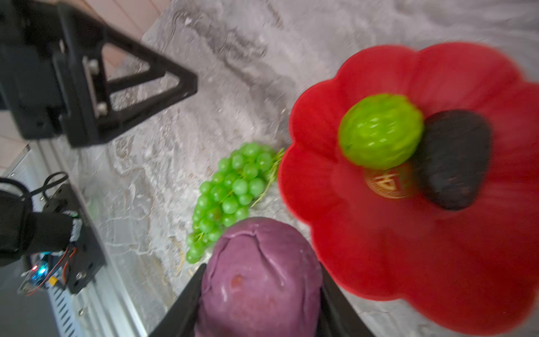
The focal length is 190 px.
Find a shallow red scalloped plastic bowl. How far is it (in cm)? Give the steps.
Pixel: (457, 262)
Endpoints: (408, 48), (408, 302)
Apparent size = 302 - 48 = 254 px
Real size ~ 23.4 cm
Distance = focal length * real size / apparent size = 190 * 23.4 / 254 = 17.5 cm
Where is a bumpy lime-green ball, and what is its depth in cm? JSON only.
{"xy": [380, 129], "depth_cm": 17.7}
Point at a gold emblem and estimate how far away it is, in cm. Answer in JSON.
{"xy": [392, 181], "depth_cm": 21.8}
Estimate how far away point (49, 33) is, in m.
0.11
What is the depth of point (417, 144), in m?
0.18
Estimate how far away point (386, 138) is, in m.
0.18
